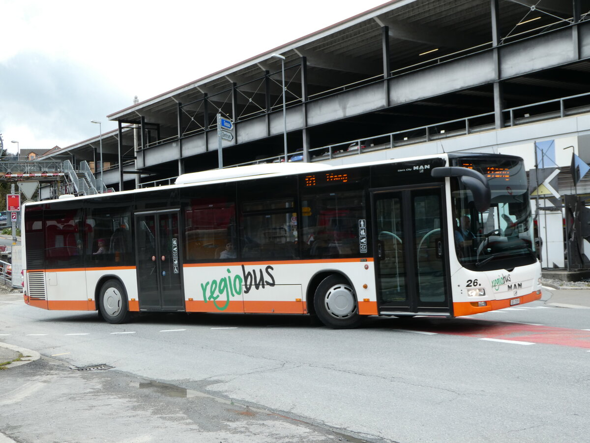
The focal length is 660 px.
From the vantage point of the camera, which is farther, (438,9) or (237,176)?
(438,9)

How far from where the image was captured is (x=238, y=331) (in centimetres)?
1244

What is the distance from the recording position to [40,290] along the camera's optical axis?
52.5ft

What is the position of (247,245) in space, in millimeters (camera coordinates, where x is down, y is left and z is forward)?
(466, 908, 12594)

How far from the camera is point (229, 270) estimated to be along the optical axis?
12.8m

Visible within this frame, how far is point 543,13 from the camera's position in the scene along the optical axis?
26.8m

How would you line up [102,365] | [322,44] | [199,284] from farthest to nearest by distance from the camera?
1. [322,44]
2. [199,284]
3. [102,365]

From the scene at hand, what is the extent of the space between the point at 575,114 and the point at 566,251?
5.35 meters

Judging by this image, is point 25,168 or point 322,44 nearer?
point 322,44

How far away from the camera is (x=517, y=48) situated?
85.0ft

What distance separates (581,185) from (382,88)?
10.9 meters

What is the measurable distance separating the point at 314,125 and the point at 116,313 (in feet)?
73.2

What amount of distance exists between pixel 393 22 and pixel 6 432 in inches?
1142

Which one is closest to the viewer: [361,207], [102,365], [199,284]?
[102,365]

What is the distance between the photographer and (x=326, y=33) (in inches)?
1307

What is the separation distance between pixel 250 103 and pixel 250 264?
35604 mm

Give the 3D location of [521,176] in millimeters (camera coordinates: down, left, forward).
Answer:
(-753, -3800, 11023)

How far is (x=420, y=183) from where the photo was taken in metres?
10.6

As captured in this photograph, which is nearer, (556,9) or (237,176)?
(237,176)

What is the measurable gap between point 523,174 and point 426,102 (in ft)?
68.3

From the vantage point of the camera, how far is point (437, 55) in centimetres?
3750

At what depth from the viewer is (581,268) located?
20234 mm

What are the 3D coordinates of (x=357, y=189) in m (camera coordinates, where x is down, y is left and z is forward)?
(-0.55, -1.08, 11.30)
